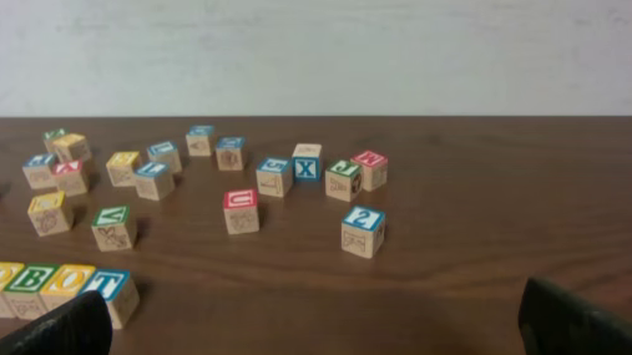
Question: In this picture, how far from the camera is the point at (61,41)? Use a full sentence.
Answer: In camera coordinates, the point at (61,41) has a depth of 0.598 meters.

Question: Where along the depth axis is the point at (25,167), counting from the camera? Use a full sentence.
Answer: The point at (25,167) sits 0.451 meters from the camera.

Question: distance from the point at (52,282) to the point at (25,167)? Use a full sentence.
Answer: The estimated distance from the point at (25,167) to the point at (52,282) is 0.225 meters.

Question: Given 0.27 meters, is the point at (327,5) nearer the camera than that?
Answer: No.

Question: Which is more close to camera, the point at (52,282) or the point at (622,31)? Use a full sentence.
Answer: Comparing how far the point at (52,282) and the point at (622,31) are from the camera, the nearer is the point at (52,282).

